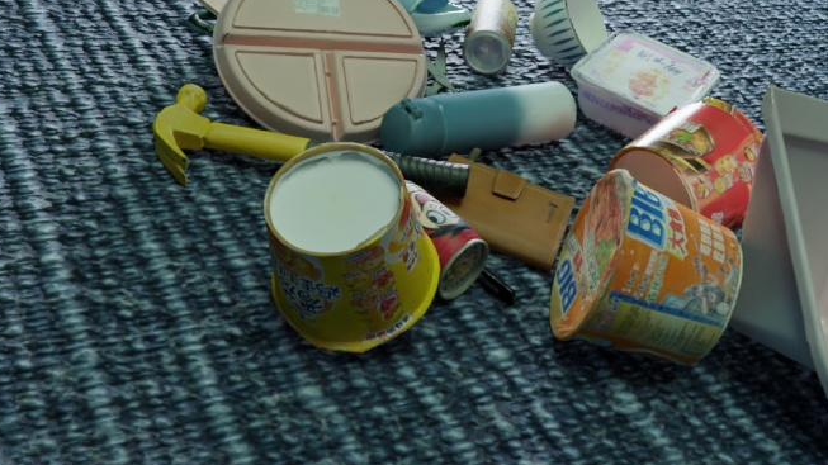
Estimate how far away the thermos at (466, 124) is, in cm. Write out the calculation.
Edge pixels: (380, 134), (576, 107)
Actual span across the view: about 20.3 cm
Span in the image = sqrt((576 - 380)^2 + (134 - 107)^2) = 198 px
Focal length: about 1160 px
Distance = focal length * actual span / span in the image = 1160 * 20.3 / 198 = 118.9 cm
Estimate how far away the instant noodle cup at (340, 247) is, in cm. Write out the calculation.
Edge pixels: (350, 142), (352, 353)
Actual span across the view: about 16.4 cm
Span in the image = sqrt((352 - 350)^2 + (353 - 142)^2) = 211 px
Distance = focal length * actual span / span in the image = 1160 * 16.4 / 211 = 90.2 cm
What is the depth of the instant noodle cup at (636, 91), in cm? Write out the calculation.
Edge pixels: (584, 115), (688, 54)
Actual span across the view: about 14.0 cm
Span in the image = sqrt((688 - 584)^2 + (115 - 54)^2) = 121 px
Distance = focal length * actual span / span in the image = 1160 * 14.0 / 121 = 134.2 cm
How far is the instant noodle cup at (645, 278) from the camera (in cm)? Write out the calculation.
Edge pixels: (558, 253), (737, 292)
Actual span across the view: about 15.3 cm
Span in the image = sqrt((737 - 558)^2 + (292 - 253)^2) = 183 px
Distance = focal length * actual span / span in the image = 1160 * 15.3 / 183 = 97.0 cm
